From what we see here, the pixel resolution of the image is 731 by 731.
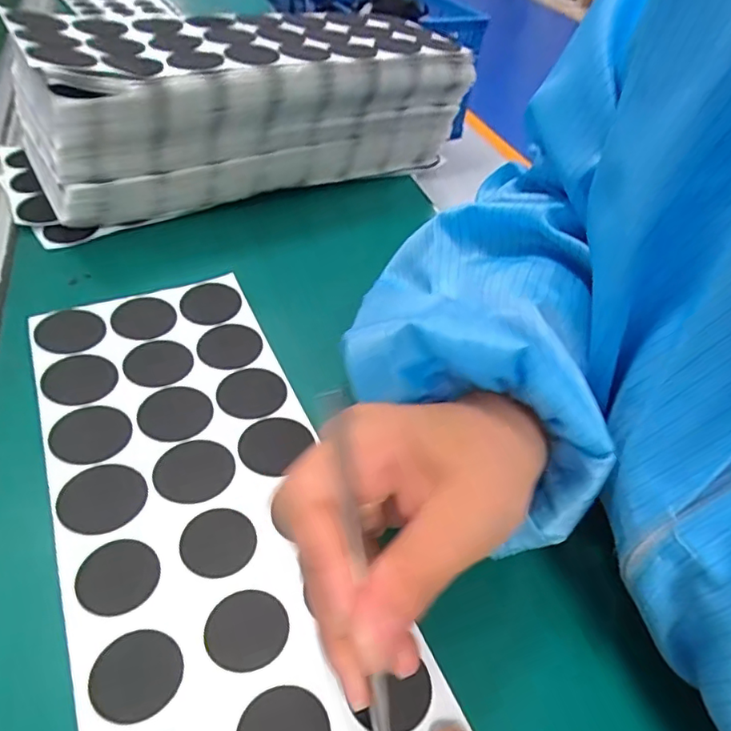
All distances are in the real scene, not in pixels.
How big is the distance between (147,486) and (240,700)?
9.5 centimetres

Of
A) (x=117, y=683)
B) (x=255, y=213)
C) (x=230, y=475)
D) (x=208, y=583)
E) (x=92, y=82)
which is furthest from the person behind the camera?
(x=255, y=213)

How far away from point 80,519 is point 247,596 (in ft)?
0.245

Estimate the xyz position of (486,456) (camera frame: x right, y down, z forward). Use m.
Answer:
(0.040, 0.030, 0.182)

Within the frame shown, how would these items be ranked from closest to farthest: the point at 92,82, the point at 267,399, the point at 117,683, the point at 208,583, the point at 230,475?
the point at 117,683 < the point at 208,583 < the point at 230,475 < the point at 267,399 < the point at 92,82

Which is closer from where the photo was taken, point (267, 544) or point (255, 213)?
point (267, 544)

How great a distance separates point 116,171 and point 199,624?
0.271 m

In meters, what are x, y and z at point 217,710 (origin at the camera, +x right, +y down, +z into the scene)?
(-0.048, 0.112, 0.175)

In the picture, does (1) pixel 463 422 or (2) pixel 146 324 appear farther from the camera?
(2) pixel 146 324

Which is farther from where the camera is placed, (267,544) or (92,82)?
(92,82)

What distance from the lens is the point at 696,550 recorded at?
0.502 ft

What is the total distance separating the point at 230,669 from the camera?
0.185 m

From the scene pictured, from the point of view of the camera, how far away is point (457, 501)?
0.169m

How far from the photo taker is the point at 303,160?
416 mm

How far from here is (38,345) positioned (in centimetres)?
28.7

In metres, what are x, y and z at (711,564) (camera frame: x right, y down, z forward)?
(0.094, 0.054, 0.151)

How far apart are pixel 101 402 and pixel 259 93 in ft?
0.724

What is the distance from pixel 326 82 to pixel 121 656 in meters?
0.353

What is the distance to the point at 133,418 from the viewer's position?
0.262m

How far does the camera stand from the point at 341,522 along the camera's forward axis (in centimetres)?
15.3

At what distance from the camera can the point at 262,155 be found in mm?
394

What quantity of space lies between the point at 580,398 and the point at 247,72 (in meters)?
0.284

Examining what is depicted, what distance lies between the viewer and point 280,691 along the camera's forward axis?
18.0 cm
